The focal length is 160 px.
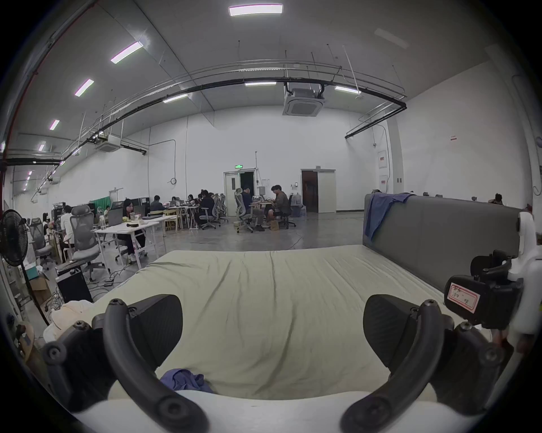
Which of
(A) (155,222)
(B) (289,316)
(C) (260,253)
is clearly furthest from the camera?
(A) (155,222)

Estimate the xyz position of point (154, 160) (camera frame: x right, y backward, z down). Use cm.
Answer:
(-624.9, -682.0, -303.9)

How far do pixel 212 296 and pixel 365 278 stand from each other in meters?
0.919

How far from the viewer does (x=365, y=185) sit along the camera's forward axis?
7344 millimetres

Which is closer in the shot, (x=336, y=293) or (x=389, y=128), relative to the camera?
(x=336, y=293)

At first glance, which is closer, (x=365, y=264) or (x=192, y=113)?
(x=365, y=264)

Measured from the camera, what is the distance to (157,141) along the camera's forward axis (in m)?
6.669

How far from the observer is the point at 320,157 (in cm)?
711.9

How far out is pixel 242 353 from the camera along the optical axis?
426 mm

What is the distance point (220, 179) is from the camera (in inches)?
281.58

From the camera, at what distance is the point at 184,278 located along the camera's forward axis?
92.8cm

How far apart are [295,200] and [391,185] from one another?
4.764 m

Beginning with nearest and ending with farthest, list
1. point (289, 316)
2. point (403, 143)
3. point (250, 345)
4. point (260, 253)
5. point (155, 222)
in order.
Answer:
point (250, 345) → point (289, 316) → point (260, 253) → point (155, 222) → point (403, 143)

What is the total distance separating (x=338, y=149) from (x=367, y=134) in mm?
2238

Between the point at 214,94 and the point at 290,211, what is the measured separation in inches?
228.45

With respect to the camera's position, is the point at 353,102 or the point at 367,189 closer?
the point at 353,102

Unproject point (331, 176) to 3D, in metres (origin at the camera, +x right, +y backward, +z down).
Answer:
(2.926, -7.260, -1.984)

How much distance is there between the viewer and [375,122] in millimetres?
4572

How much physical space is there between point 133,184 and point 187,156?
13.017 ft

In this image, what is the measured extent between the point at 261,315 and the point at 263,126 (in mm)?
7803

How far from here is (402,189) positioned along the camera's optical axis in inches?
236.90

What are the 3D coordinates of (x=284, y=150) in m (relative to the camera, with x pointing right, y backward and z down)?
(0.597, -7.042, -3.100)

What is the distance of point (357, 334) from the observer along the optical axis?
457 mm
